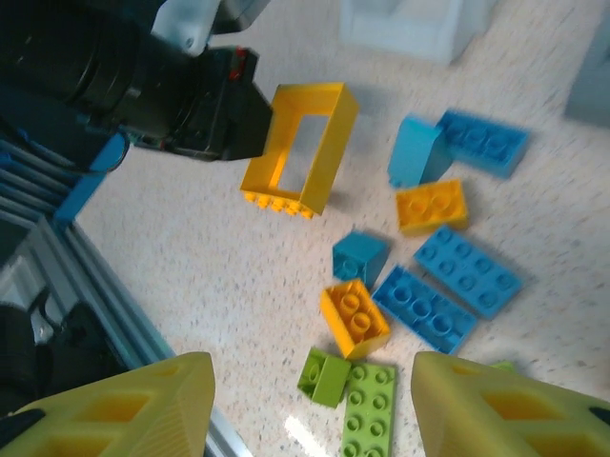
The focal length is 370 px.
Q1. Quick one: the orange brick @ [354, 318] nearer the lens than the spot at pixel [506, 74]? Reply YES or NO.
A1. YES

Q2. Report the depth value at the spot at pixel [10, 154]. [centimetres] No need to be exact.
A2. 51 centimetres

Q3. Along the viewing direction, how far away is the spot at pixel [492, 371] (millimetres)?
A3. 77 millimetres

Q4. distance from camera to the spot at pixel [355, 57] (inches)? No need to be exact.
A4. 15 inches

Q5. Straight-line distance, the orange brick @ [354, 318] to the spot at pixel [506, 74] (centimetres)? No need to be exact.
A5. 24 centimetres

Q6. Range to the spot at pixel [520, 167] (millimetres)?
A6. 272 millimetres

